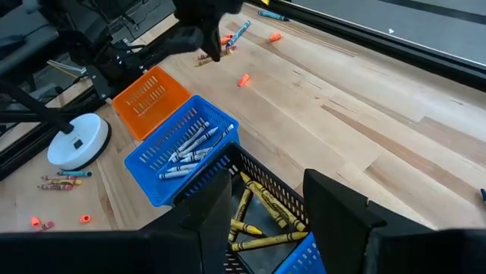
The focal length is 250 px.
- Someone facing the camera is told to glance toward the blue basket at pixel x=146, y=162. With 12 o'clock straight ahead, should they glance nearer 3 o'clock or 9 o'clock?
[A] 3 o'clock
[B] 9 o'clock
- [A]
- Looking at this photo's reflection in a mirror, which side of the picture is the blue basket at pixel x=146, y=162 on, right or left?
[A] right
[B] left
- [A]
